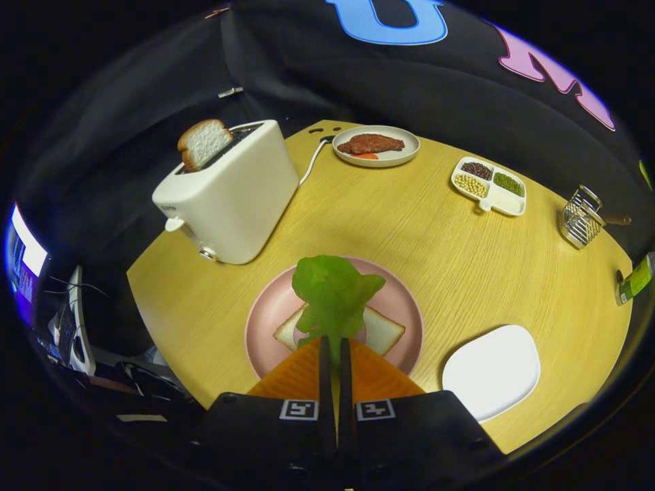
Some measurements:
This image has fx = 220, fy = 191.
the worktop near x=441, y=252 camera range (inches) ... 12
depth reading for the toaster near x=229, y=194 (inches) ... 10
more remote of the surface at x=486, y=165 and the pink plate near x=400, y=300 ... surface at x=486, y=165
